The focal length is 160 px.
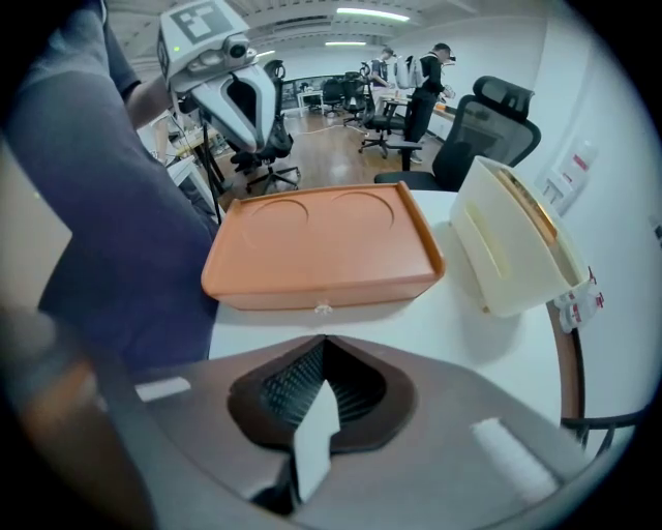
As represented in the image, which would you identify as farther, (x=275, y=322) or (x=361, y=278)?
(x=275, y=322)

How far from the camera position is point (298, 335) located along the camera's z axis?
0.172 metres

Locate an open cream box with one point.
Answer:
[512,242]

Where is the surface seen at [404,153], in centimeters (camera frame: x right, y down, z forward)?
(46.4, -67.1, 81.8)

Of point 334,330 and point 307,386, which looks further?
point 334,330

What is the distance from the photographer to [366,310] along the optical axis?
0.603ft

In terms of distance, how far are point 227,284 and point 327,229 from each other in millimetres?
121

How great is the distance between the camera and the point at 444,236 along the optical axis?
9.42 inches

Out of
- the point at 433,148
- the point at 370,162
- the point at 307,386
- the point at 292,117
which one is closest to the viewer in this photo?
the point at 307,386

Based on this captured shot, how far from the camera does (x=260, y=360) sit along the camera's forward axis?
6.1 centimetres

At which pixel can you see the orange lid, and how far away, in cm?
[321, 242], 15.9 cm

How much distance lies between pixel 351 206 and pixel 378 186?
5.3cm

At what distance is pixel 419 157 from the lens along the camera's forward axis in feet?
5.984

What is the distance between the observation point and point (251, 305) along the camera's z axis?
170 millimetres

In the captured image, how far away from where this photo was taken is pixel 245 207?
0.197 metres

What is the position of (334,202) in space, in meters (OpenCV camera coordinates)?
(0.004, -0.073, 0.190)

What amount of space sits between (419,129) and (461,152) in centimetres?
129.7

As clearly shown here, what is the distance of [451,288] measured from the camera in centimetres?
19.1

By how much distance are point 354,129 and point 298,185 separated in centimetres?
209.0
